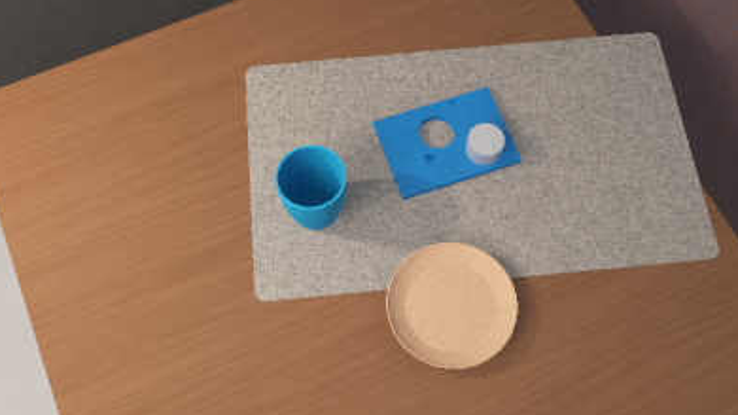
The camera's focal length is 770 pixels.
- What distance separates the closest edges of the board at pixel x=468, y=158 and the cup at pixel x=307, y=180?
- 7.8 cm
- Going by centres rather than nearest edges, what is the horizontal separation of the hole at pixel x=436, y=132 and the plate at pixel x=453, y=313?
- 24.5 cm
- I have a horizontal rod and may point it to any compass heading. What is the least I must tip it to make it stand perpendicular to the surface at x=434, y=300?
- 90 degrees
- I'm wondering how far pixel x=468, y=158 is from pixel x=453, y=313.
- 21.5 cm
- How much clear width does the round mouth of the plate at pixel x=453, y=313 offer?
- 15.8 cm
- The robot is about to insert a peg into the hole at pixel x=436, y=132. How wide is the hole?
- 4.9 cm
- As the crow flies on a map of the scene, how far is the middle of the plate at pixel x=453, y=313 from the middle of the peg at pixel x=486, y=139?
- 22.4 cm
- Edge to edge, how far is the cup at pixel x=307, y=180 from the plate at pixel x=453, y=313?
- 10.1 cm
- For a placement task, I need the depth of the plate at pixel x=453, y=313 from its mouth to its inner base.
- 1.3 cm
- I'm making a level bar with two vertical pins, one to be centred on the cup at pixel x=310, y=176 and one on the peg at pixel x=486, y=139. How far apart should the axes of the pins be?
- 23.9 cm
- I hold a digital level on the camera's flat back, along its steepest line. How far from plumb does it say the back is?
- 66 degrees
